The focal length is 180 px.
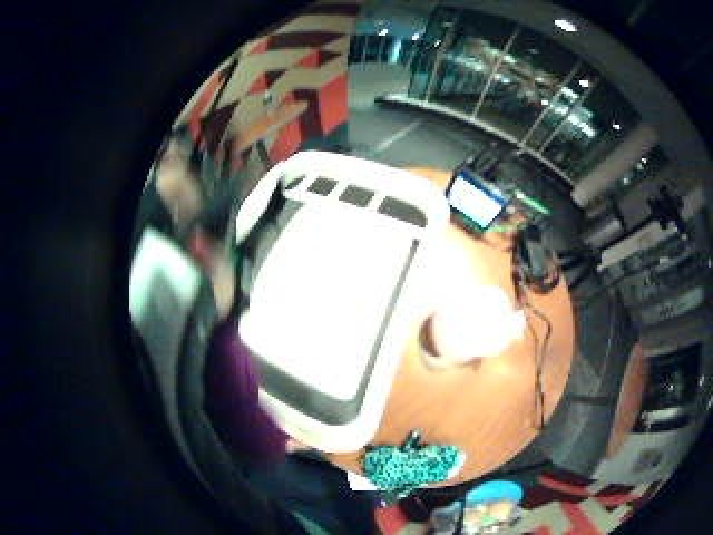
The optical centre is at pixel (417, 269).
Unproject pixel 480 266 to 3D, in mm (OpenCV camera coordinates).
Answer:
(140, -7, 399)

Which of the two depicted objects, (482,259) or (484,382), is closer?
(484,382)

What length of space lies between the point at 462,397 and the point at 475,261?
0.288m

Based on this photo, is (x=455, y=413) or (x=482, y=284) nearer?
(x=455, y=413)

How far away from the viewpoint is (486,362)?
1.027 feet

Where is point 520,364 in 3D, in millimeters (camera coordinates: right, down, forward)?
(221, 205, 319)

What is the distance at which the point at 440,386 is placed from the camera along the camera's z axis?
282 mm

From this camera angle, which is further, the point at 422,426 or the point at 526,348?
the point at 526,348

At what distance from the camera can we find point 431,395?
0.273 meters

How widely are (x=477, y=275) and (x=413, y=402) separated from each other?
11.37 inches

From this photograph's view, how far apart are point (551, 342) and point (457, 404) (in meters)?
0.283

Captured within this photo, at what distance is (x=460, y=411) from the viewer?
264mm

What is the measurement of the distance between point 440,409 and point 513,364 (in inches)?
7.01

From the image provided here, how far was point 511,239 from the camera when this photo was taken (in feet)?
1.461

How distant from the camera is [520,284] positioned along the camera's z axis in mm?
386

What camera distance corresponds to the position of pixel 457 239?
16.46 inches

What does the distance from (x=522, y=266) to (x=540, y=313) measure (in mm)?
122

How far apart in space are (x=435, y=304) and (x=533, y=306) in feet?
0.825

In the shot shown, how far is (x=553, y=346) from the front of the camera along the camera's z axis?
1.149ft

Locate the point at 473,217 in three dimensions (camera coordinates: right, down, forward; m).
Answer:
(0.123, -0.116, 0.383)

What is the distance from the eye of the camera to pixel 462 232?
428 mm
